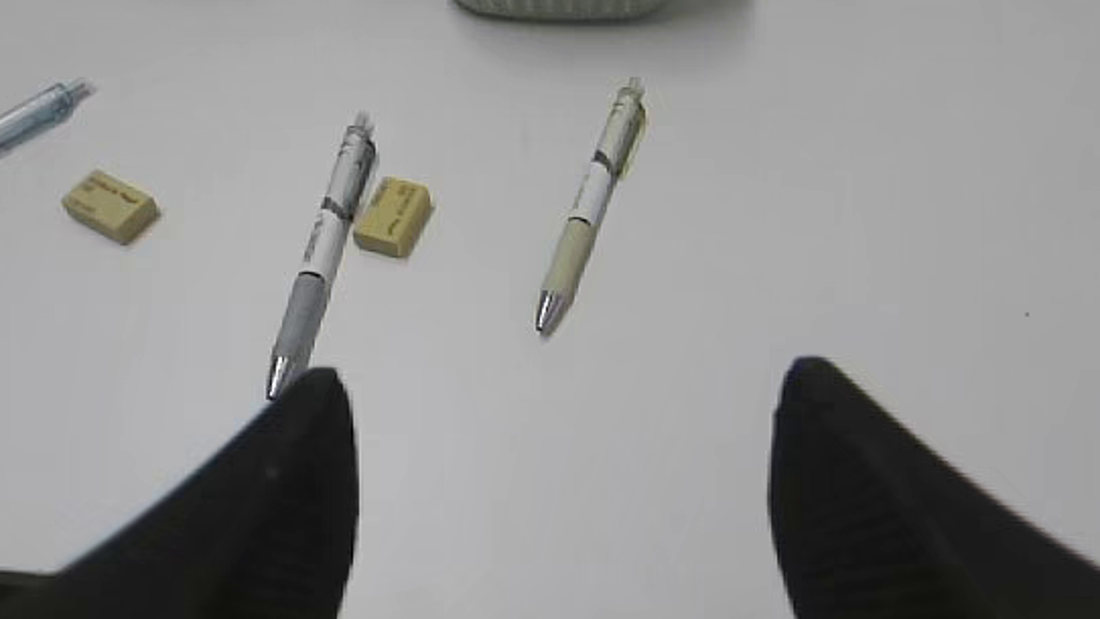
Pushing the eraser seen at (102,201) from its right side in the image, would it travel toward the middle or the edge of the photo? the edge
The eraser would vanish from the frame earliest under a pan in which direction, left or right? right
